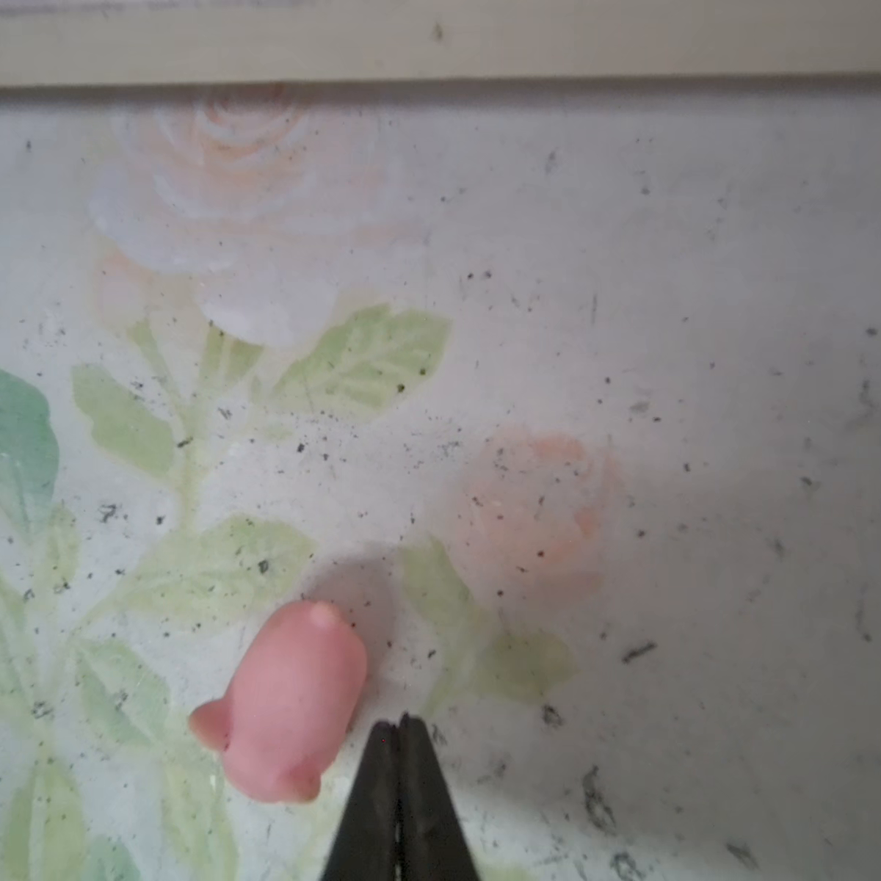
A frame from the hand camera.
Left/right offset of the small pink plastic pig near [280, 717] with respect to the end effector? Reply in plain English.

Taken left-right from the claw, the small pink plastic pig near [280, 717] is located 2.5 cm left.

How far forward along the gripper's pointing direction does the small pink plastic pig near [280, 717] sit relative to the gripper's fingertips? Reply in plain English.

Moving straight along its axis, the tool tip reaches the level of the small pink plastic pig near [280, 717] after 1.6 cm.

